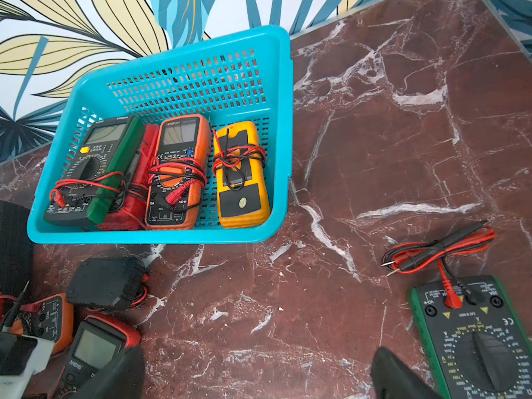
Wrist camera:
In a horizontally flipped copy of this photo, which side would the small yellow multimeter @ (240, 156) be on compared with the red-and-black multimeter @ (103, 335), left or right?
left
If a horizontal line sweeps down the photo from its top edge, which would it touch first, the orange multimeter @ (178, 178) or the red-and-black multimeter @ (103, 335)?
the orange multimeter
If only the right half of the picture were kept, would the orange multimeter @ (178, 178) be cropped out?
yes
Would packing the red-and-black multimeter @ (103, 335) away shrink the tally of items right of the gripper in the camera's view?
no
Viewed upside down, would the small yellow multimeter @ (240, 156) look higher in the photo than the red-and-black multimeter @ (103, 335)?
no
